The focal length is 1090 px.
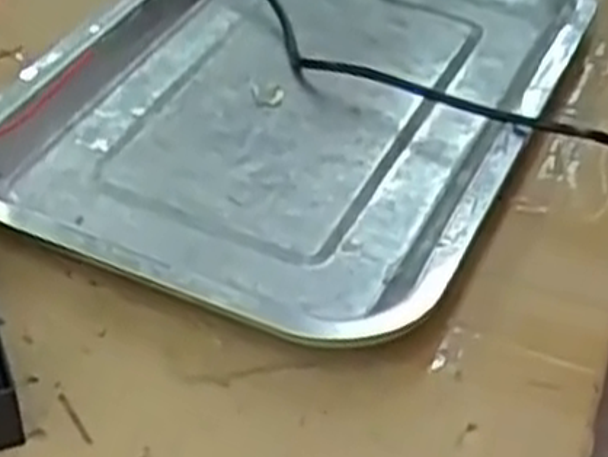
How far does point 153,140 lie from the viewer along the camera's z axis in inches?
19.07

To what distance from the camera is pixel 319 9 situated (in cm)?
57.6

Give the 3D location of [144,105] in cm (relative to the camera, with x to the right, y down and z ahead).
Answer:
(-7.3, -5.6, 50.2)

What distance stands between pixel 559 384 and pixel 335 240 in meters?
0.11

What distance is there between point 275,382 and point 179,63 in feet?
0.66

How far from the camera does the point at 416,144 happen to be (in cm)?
49.9

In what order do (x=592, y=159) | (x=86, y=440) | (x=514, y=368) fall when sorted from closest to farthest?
(x=86, y=440) → (x=514, y=368) → (x=592, y=159)

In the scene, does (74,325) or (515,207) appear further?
(515,207)

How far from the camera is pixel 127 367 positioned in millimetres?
386

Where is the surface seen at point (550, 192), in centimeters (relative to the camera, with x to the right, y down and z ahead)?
(10.8, -1.5, 48.4)

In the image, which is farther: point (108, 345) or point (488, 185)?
point (488, 185)

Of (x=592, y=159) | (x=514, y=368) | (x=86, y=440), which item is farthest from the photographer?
(x=592, y=159)

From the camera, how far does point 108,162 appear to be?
1.539 ft

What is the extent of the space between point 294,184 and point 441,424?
0.434 ft

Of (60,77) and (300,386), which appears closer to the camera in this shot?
(300,386)

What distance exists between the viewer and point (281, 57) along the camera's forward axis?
0.53 metres

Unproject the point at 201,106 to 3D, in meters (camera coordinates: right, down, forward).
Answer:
(-0.047, -0.056, 0.503)

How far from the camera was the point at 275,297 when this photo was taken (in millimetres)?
415

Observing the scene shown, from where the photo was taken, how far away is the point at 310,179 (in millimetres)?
467

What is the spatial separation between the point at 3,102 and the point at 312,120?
13.7 cm

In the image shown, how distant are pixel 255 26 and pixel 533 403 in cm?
26.0

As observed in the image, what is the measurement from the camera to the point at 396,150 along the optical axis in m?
0.49

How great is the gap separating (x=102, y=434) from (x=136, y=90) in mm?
200
